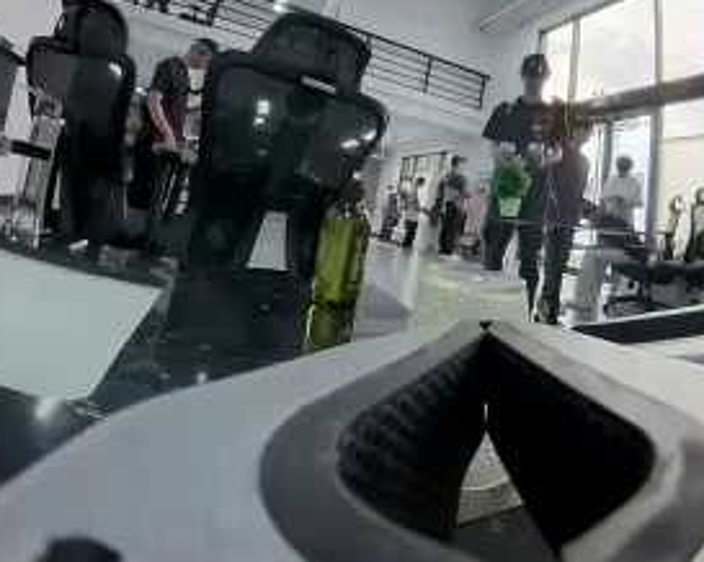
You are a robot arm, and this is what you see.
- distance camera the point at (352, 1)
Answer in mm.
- About 4530mm from the camera.
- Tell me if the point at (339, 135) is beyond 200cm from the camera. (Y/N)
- N
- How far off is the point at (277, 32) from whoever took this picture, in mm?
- Its depth is about 875mm.
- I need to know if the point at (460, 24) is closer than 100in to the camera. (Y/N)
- N
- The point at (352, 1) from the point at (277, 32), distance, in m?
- Around 4.824m.
